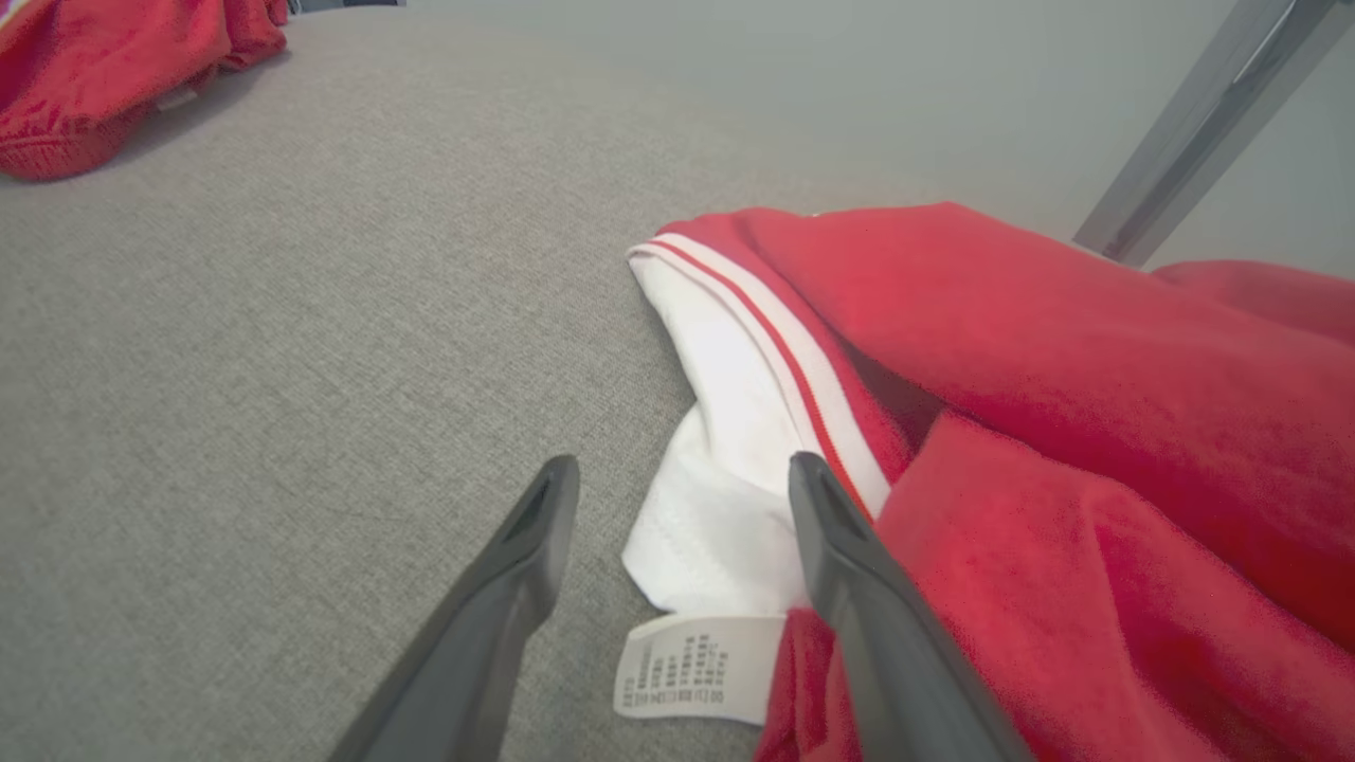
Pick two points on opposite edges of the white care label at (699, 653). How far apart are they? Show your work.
Real span ≈ 2.0 cm
Edge pixels: (696, 717), (701, 617)
Span in pixels = sqrt((701 - 696)^2 + (717 - 617)^2) = 100 px
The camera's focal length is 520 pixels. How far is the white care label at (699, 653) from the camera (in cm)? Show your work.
Depth = focal length * real span / span in pixels = 520 * 2.0 / 100 = 10.4 cm
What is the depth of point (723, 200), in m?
0.23
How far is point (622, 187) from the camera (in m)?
0.23
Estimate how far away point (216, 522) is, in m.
0.13
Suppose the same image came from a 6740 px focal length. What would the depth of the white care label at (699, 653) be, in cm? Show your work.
Depth = focal length * real span / span in pixels = 6740 * 2.0 / 100 = 134.8 cm
